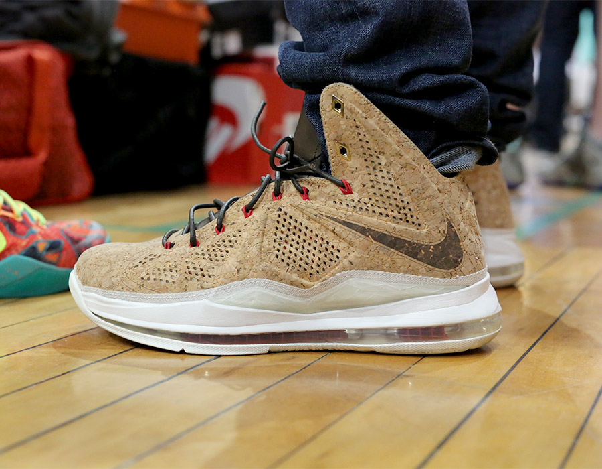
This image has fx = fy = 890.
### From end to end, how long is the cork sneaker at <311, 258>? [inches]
around 11.2 inches

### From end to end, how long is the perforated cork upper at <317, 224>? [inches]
around 10.8 inches

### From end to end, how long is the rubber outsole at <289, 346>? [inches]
around 11.4 inches

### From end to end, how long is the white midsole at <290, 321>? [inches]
around 11.4 inches

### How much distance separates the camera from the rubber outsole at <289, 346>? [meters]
0.629 meters or so.

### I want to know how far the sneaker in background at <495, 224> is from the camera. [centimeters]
Depth: 78.3 centimeters.

